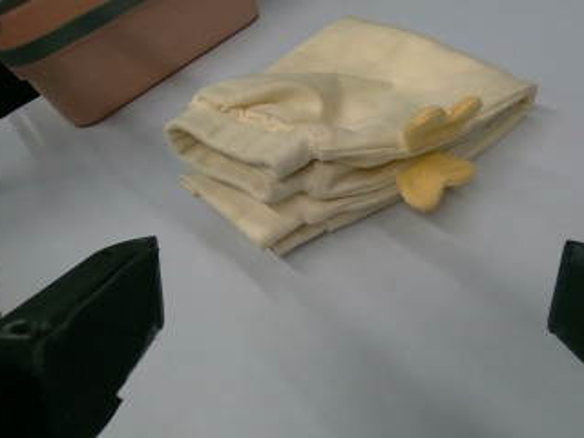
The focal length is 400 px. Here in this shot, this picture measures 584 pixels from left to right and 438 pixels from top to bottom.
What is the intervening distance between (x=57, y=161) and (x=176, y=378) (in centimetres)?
27.2

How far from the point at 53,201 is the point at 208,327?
0.209 meters

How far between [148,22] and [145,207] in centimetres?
20.3

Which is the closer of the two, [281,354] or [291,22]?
[281,354]

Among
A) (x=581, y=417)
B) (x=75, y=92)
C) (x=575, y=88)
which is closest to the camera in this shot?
(x=581, y=417)

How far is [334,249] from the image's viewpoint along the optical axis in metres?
0.232

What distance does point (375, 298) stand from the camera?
206 mm

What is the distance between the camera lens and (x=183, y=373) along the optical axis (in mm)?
213

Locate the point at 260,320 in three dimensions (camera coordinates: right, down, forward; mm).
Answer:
(-17, 55, 218)

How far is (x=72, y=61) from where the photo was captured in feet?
1.207

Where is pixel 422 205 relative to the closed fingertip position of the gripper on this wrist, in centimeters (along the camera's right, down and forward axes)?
(5.2, -1.3, 9.0)

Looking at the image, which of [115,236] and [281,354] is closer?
[281,354]

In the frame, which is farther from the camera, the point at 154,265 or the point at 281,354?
the point at 281,354

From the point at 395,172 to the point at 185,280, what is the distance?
143 millimetres

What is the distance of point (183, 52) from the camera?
430 mm

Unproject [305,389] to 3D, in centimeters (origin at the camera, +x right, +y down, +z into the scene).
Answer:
(0.7, 8.1, 18.8)

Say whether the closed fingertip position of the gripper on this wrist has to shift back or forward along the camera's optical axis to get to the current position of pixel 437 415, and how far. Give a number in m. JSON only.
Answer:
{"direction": "forward", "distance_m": 0.052}

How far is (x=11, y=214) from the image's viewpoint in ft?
1.141

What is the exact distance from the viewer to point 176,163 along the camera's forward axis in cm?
33.1

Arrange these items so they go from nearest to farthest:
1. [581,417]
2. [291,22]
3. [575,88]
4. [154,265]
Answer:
[154,265] → [581,417] → [575,88] → [291,22]

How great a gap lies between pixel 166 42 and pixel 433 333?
0.381 m

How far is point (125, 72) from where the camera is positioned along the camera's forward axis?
402mm

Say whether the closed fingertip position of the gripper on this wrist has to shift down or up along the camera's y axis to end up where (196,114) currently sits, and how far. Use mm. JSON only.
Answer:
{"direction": "up", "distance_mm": 66}

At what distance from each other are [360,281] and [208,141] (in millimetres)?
112

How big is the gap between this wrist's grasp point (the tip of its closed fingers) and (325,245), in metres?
0.124

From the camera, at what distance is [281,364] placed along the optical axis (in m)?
0.199

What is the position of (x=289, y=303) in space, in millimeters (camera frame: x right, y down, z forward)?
(-1, 47, 219)
